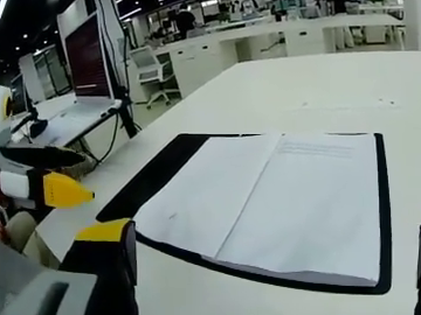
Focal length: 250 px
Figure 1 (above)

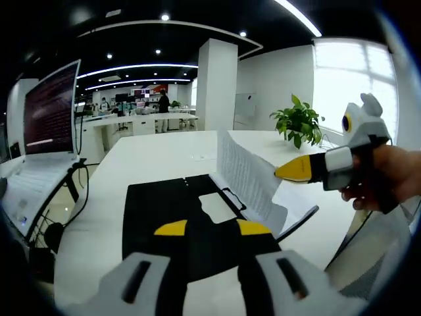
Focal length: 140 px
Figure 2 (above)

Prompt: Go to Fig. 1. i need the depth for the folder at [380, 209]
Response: About 25.9 centimeters

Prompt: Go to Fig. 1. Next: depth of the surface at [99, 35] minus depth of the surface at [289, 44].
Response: About -165.4 centimeters

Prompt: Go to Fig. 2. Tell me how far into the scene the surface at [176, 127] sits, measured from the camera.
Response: About 487.5 centimeters

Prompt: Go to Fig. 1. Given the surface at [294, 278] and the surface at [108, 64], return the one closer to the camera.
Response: The surface at [294, 278]

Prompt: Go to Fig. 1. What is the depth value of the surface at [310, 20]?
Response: About 240.5 centimeters

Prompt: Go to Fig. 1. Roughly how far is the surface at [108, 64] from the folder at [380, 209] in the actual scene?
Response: About 64.7 centimeters

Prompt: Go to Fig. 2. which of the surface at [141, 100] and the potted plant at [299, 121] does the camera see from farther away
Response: The surface at [141, 100]

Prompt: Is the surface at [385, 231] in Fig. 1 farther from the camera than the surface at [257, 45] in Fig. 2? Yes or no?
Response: No

